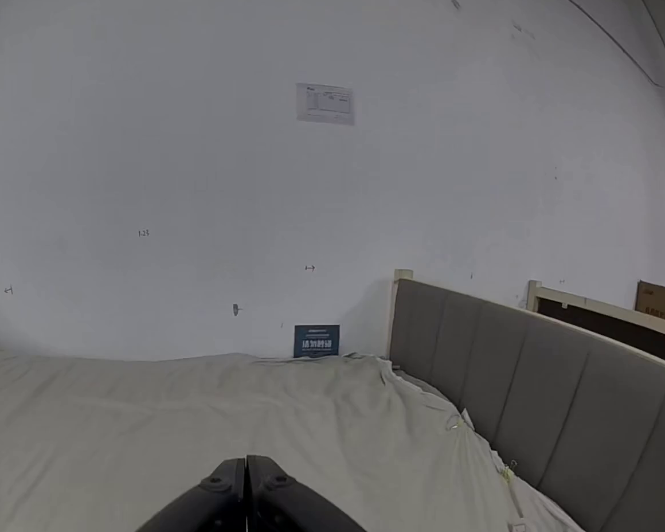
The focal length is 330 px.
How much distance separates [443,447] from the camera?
1.956 feet

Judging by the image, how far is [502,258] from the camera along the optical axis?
1.47 metres

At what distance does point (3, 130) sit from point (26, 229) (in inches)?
19.45

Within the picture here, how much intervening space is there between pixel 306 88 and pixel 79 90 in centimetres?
90.4

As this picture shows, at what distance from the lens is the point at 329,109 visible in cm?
120.0

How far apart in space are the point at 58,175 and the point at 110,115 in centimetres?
31.2

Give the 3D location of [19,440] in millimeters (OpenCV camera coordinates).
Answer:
(-642, 352, 384)

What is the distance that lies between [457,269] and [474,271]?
3.91 inches

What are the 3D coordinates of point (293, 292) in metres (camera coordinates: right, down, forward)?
(-0.145, 0.096, 1.201)

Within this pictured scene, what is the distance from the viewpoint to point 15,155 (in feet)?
2.77

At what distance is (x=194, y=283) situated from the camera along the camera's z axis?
3.591 feet

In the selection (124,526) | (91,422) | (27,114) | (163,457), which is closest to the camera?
(124,526)

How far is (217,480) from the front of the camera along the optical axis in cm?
7.6

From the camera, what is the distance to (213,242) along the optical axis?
110.9 centimetres

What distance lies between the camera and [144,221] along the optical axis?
1.03 metres

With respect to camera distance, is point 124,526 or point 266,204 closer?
point 124,526

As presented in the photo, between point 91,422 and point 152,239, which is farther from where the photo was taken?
point 152,239
